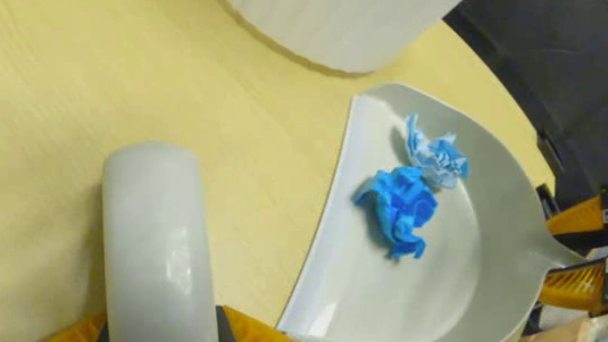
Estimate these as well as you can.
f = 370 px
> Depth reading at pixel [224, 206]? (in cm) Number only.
18.6
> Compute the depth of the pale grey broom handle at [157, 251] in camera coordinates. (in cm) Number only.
11.3
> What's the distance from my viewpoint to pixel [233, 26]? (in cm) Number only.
25.0
